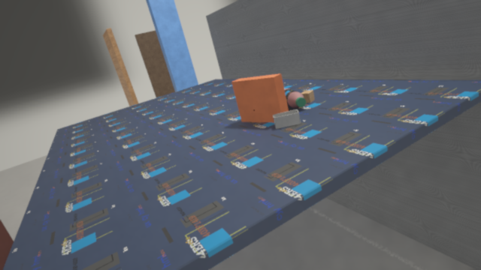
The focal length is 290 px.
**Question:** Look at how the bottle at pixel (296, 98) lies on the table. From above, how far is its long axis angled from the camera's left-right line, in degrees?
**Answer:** 79

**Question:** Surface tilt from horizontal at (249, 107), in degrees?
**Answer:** 90

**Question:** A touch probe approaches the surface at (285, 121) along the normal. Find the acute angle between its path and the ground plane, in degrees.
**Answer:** 0

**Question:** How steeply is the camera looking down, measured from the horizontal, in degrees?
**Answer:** 18

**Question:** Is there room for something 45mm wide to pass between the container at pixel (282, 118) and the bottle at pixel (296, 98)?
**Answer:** Yes.

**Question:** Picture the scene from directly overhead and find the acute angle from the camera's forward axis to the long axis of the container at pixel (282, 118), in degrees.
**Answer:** 83

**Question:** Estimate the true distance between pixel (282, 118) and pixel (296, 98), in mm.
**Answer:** 149

